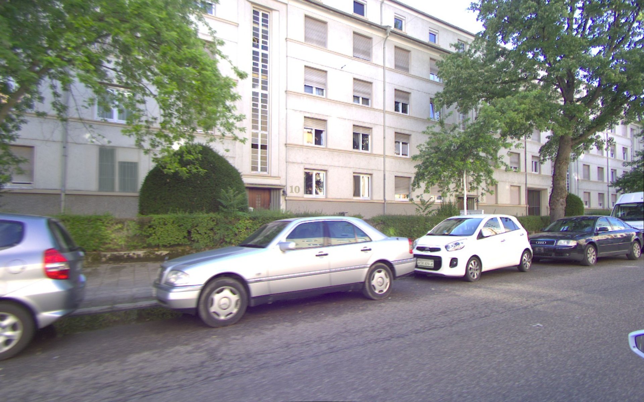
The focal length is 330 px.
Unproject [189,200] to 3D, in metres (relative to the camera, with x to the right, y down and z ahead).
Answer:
(-4.37, -0.10, 10.68)

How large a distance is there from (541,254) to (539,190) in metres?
27.1

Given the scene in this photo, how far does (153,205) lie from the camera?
10674 millimetres

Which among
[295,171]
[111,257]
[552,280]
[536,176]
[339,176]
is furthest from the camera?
[536,176]

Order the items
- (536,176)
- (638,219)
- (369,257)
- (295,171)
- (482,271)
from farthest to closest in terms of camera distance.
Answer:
(536,176) → (295,171) → (638,219) → (482,271) → (369,257)

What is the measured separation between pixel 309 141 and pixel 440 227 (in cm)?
1316

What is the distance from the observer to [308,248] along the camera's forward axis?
16.5 ft

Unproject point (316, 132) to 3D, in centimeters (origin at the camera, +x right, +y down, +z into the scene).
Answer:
(-53, -438, 2109)

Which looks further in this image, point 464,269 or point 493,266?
point 493,266

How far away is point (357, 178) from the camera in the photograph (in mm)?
24993

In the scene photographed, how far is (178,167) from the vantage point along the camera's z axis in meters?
10.8

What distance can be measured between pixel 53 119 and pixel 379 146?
17.6 m

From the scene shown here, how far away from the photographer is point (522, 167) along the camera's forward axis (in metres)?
31.6

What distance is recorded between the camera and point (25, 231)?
11.8 ft

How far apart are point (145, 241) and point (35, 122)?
885 cm

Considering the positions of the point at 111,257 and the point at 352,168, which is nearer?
the point at 111,257

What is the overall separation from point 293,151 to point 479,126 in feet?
32.5

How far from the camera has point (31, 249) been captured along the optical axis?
3545 mm

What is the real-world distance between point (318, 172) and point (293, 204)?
9.54 ft

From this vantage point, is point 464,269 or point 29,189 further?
point 29,189

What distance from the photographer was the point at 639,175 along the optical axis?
2914cm

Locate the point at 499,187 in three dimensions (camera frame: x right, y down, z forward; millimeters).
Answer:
(15780, -1355, 29687)

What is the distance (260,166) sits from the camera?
21.9 meters
